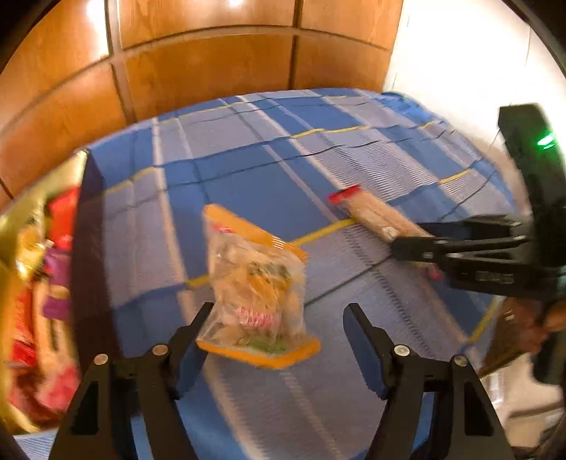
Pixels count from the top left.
Query: Distance of the surface at (x=310, y=324) from the lens?
Result: about 0.132 meters
Query: how far away is the orange-edged bag near (x=258, y=283) from the camera in this shot
Result: about 0.101 meters
Query: Which one is deeper in the image, the surface at (x=351, y=110) or the surface at (x=212, y=261)?
Result: the surface at (x=351, y=110)
Query: Is the surface at (x=227, y=266) less than 0.05 meters from the camera? Yes or no?
Result: no
